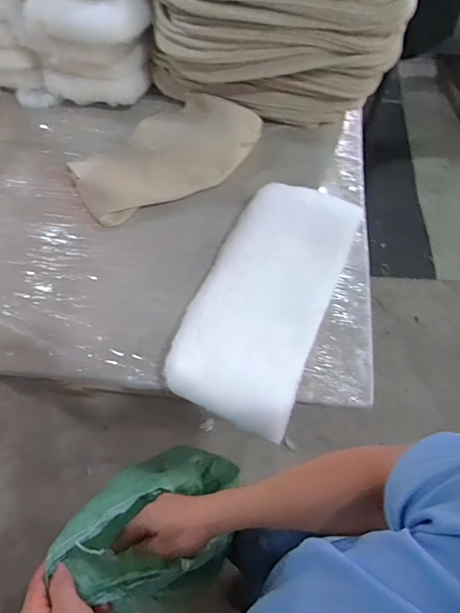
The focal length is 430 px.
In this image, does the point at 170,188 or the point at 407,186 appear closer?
the point at 170,188

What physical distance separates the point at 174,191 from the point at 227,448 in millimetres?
893

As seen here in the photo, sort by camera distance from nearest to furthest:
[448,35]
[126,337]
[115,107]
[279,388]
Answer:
1. [279,388]
2. [126,337]
3. [115,107]
4. [448,35]

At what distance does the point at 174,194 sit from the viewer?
0.893 m

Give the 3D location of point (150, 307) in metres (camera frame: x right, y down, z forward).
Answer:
(-0.152, 0.002, 0.822)

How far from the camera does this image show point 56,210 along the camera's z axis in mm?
907

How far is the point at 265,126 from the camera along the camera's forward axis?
37.87 inches

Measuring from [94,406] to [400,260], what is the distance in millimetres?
1288

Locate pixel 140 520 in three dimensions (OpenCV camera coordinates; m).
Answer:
(-0.116, 0.278, 0.556)

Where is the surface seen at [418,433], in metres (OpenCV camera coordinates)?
(0.627, 0.422, 1.422)

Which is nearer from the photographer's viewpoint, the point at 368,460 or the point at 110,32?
the point at 368,460

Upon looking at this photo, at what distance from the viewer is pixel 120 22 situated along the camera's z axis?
833 mm

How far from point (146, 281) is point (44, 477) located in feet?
3.187

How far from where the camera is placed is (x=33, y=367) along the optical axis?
77.5 cm

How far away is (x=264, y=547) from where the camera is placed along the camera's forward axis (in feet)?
2.288

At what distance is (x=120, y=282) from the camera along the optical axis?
2.753ft

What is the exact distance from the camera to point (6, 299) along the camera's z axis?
2.619 feet

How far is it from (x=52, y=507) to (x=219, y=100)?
132.2 centimetres

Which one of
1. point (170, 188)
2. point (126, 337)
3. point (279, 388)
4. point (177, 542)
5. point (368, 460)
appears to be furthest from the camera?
point (170, 188)

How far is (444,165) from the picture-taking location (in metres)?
1.748

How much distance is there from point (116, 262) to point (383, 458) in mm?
609

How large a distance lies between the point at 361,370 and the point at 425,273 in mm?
1128

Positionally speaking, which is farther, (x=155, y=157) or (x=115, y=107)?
(x=115, y=107)
